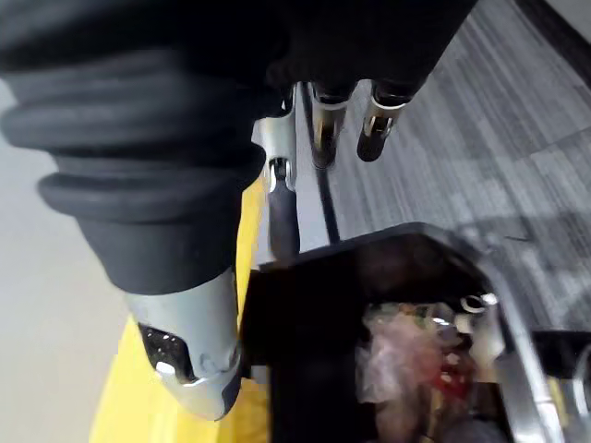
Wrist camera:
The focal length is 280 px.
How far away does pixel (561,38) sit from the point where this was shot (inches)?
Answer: 20.4in
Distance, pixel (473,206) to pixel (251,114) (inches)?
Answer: 25.0in
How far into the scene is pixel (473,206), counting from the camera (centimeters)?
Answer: 56.5cm
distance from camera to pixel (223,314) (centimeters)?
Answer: 6.2cm
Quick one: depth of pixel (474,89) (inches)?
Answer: 24.6in
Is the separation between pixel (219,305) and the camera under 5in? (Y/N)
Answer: Y
